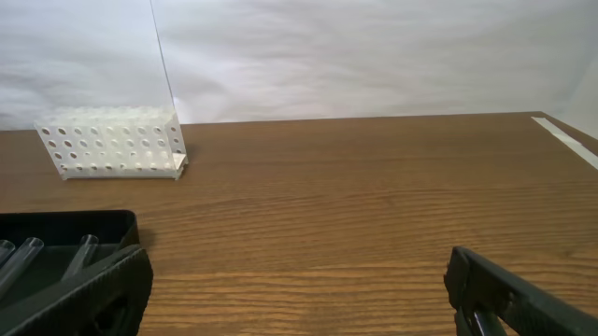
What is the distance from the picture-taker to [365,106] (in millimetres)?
621

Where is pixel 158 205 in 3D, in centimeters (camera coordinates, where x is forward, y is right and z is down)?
(39.8, -18.4, 4.6)

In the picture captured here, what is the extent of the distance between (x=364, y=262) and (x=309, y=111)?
0.377 metres

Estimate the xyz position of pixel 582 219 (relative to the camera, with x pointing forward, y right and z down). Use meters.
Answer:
(0.364, 0.340, 0.059)

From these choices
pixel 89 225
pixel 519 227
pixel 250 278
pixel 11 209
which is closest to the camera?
pixel 250 278

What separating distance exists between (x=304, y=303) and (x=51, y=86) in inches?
24.18

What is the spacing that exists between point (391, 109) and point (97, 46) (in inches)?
22.08

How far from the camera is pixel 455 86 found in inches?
23.89

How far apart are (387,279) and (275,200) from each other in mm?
173

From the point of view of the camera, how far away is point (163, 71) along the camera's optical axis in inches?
22.07

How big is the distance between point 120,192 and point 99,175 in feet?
0.201

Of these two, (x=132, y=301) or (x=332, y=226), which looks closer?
(x=132, y=301)

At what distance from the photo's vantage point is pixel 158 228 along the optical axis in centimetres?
36.1

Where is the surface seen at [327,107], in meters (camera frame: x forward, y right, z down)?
(0.618, 0.057, -0.128)

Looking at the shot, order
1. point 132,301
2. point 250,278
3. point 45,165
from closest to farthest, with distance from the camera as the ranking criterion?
point 132,301
point 250,278
point 45,165

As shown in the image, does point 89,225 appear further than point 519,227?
No

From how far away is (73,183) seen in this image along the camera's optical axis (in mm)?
444

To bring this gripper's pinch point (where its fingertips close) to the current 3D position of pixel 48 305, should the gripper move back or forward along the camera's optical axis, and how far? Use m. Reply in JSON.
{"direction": "back", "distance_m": 0.038}

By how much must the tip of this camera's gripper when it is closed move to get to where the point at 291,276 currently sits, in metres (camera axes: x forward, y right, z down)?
(0.203, -0.008, 0.076)

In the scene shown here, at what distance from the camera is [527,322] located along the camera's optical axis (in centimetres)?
6.0

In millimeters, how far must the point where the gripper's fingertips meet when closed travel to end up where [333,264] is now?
228

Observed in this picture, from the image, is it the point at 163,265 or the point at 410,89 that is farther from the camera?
the point at 410,89

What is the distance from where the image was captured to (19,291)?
285mm

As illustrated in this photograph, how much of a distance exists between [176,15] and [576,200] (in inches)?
25.79

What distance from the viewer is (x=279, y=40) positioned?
0.543 metres

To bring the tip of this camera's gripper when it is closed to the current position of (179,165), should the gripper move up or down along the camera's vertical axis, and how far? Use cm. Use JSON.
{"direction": "up", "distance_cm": 3.7}

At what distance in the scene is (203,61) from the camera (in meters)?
0.555
